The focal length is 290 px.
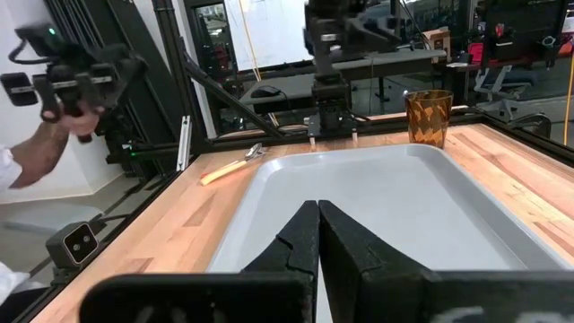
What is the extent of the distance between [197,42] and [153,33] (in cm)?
54.5

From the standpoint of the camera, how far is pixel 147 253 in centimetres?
39.9

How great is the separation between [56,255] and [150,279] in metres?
0.452

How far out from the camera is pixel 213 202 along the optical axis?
51.4cm

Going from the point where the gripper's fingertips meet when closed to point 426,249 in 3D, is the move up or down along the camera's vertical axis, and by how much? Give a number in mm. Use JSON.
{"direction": "down", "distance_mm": 83}

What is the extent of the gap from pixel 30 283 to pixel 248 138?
52.4 centimetres

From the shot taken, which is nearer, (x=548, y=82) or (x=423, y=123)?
(x=423, y=123)

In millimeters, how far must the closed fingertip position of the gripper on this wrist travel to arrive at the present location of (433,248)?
279

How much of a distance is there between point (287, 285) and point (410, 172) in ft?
1.697

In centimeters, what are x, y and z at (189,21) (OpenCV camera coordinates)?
(-120.9, -163.4, 335.4)

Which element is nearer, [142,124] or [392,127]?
[392,127]

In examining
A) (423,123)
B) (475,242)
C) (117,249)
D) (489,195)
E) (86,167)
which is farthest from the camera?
(86,167)

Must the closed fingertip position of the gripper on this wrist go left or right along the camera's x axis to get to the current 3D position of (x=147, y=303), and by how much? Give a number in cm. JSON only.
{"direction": "left", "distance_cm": 2.8}

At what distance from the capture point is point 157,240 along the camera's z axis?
0.424 m

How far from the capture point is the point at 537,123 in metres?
0.579

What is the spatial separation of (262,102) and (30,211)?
2788 mm

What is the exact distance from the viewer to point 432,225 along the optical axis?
1.210ft

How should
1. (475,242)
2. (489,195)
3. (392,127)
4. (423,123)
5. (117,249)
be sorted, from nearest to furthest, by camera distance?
(475,242), (489,195), (117,249), (423,123), (392,127)

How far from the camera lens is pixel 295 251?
0.066 m

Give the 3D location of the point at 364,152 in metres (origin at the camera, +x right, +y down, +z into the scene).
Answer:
(0.144, -0.019, 0.590)

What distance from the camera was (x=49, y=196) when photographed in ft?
8.901

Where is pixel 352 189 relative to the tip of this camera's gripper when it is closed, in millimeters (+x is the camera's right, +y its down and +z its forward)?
(87, 28, 374)

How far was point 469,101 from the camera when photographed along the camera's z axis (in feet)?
10.718

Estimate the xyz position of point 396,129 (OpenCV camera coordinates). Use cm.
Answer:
(25.9, -8.0, 72.7)

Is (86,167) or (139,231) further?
(86,167)

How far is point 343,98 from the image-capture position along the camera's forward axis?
70.9 cm

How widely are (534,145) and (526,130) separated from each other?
0.054 meters
